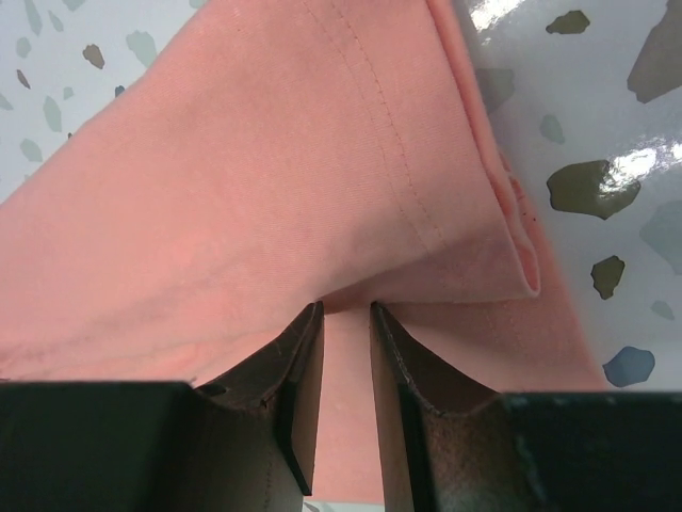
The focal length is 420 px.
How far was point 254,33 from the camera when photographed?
0.401 ft

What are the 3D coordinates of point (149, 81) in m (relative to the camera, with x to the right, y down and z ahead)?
(-0.069, -0.062, 0.143)

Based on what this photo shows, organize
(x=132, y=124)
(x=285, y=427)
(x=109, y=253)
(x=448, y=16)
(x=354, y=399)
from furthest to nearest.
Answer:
1. (x=109, y=253)
2. (x=354, y=399)
3. (x=132, y=124)
4. (x=448, y=16)
5. (x=285, y=427)

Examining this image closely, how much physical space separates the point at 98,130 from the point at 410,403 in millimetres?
165

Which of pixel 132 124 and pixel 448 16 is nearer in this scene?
pixel 448 16

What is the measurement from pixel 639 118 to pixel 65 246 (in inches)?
9.83

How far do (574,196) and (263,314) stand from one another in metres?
0.125

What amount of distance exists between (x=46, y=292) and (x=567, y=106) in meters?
0.279

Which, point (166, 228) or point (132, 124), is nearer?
point (132, 124)

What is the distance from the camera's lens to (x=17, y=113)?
197 mm

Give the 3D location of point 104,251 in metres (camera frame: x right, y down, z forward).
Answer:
(-0.122, -0.006, 0.207)

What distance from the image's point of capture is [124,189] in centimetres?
18.0

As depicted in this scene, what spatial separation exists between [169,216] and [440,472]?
15.8cm

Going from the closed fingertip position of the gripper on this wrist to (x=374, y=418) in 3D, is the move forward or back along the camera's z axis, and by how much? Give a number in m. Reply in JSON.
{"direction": "forward", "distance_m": 0.030}

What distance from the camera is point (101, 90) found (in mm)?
168

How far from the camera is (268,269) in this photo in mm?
166

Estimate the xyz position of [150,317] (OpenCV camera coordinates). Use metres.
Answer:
(-0.102, 0.028, 0.214)

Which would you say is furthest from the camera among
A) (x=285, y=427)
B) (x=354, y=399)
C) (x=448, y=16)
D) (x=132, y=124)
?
(x=354, y=399)

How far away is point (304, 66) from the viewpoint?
124 millimetres

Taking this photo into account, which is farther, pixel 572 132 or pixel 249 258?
pixel 249 258

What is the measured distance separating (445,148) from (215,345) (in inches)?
5.69

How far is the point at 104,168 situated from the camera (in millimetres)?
177

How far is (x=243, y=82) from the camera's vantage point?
0.132 meters

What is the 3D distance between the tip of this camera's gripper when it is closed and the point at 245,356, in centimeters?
7.3

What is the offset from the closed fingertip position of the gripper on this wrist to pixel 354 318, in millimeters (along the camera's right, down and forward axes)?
(3, 4, 12)

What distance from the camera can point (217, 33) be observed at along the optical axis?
0.125m

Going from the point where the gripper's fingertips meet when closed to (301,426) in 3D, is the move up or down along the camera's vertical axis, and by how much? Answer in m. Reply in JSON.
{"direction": "down", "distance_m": 0.019}
